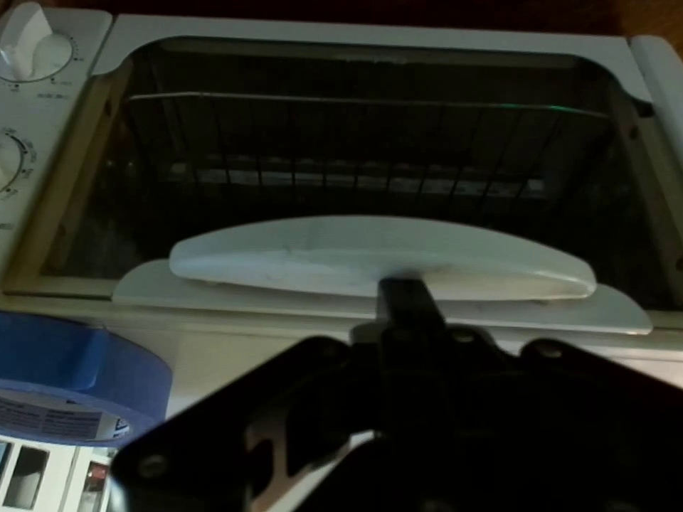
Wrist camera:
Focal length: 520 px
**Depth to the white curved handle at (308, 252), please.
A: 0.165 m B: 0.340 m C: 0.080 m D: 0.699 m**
A

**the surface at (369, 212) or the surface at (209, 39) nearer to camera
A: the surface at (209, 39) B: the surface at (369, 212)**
A

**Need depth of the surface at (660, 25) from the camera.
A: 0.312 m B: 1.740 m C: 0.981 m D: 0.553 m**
A

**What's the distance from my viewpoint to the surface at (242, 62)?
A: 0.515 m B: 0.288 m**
B

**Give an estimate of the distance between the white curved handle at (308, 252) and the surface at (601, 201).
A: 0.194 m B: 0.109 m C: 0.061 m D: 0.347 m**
A

